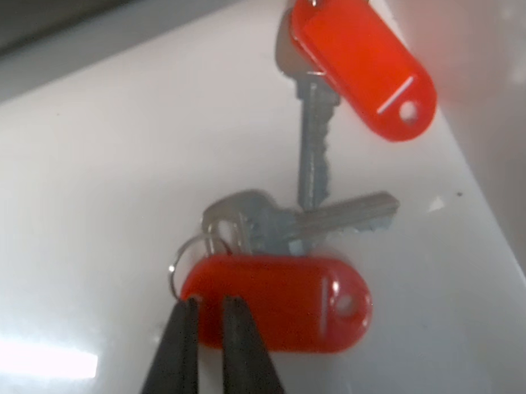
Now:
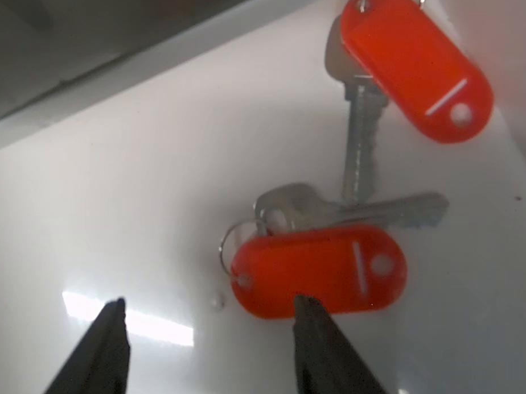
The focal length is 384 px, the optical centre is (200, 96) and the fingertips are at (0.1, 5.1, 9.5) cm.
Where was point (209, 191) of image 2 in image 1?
[148, 203]
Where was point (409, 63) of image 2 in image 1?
[359, 59]
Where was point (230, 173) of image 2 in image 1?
[172, 182]
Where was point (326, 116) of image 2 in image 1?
[277, 117]
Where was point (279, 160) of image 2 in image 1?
[229, 165]
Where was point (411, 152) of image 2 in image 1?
[362, 151]
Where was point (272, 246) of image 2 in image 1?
[227, 267]
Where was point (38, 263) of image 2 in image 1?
out of view
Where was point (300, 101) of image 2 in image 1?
[250, 101]
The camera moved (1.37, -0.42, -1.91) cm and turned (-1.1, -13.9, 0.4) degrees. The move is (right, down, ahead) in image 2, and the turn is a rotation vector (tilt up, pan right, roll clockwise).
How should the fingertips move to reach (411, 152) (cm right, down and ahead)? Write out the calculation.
In image 1: (362, 151)
Lens distortion: small
With the camera's turn undone = (362, 151) rotated by (1.1, 13.9, -0.4) degrees = (487, 149)
Shift in x = 487 - 411 = 76 px
Pixels from centre = 487 - 200 = 287 px
Depth = (focal length × move right - pixels from centre × move ahead) / shift = (384 × 1.37 - 287 × (-1.91)) / 76 = (526.08 - (-548.17)) / 76 = 1074.25 / 76 = 14.1 cm
Right of the camera ≈ 7.7 cm
Down from the camera ≈ 1.9 cm
From the fingertips = (right, down, depth) - fingertips = (7.7, 1.9, 14.1) - (0.1, 5.1, 9.5) = (7.6, -3.2, 4.6) cm
Between the fingers? no
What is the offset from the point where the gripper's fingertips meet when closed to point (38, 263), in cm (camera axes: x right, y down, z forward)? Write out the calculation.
In image 1: out of view, so can't triangulate
Depth by eye ≈ 15.5 cm
Right of the camera ≈ -6.6 cm
Down from the camera ≈ 6.3 cm
From the fingertips = (right, down, depth) - fingertips = (-6.6, 6.3, 15.5) - (0.1, 5.1, 9.5) = (-6.7, 1.2, 6.0) cm
Between the fingers? no
